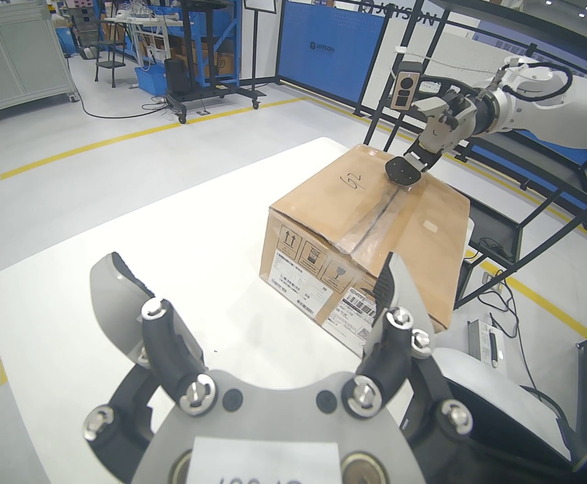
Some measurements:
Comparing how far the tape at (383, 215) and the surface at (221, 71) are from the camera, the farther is the surface at (221, 71).
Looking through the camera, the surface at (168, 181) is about 153cm away.
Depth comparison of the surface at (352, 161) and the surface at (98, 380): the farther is the surface at (352, 161).
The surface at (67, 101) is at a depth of 226cm.
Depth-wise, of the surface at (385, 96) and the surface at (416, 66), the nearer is the surface at (416, 66).
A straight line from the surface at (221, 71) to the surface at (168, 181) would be 229cm long.
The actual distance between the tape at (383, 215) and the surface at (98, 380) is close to 44cm.
